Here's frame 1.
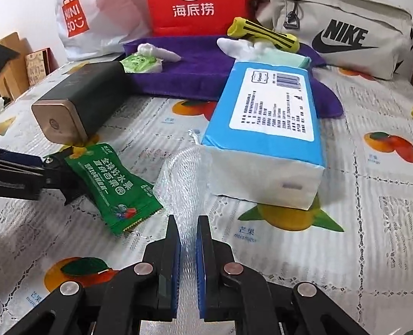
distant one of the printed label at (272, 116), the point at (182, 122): The point at (182, 122)
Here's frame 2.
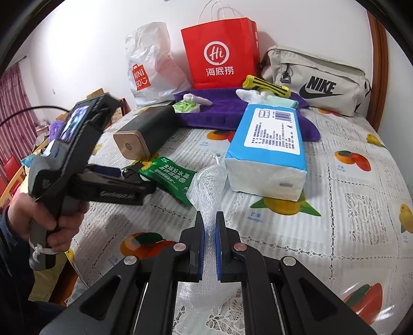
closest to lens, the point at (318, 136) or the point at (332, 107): The point at (318, 136)
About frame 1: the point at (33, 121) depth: 32.1 centimeters
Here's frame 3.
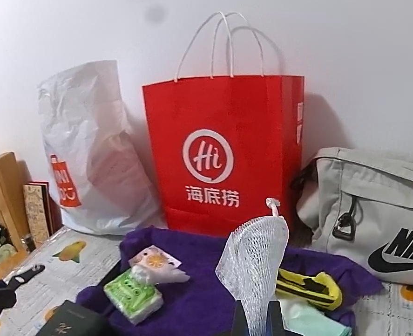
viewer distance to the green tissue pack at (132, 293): 34.2 centimeters
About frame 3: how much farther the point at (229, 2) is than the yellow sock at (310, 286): 19.2 centimeters
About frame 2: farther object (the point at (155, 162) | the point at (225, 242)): The point at (155, 162)
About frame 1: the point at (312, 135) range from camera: 16.1 centimeters
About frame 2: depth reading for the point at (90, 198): 11.4 centimeters
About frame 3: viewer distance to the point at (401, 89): 38.1 centimeters
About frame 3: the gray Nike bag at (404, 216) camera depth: 30.5 centimeters
